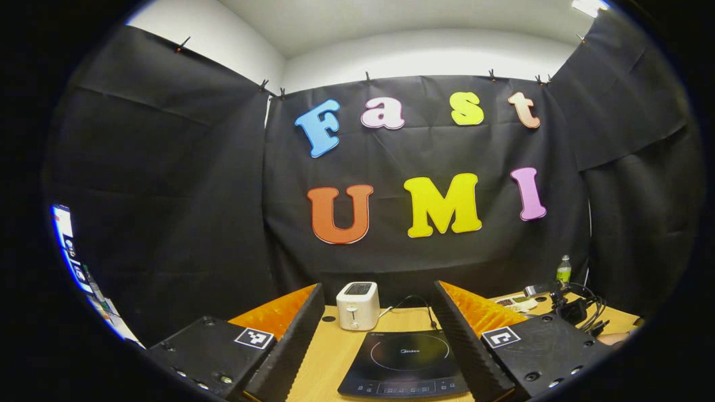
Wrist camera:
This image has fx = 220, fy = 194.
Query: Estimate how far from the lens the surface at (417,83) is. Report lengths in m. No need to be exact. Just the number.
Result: 0.99
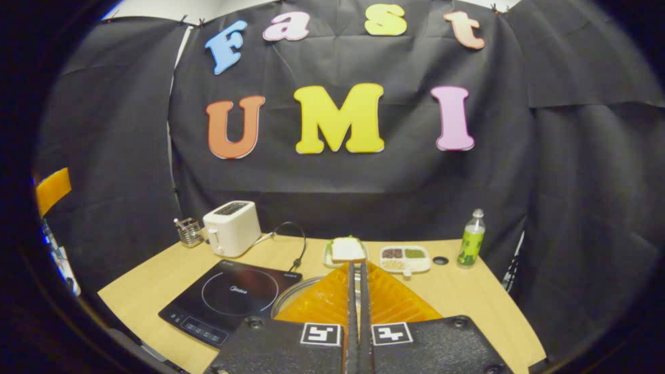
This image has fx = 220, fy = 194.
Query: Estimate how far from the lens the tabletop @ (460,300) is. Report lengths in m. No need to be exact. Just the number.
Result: 0.41
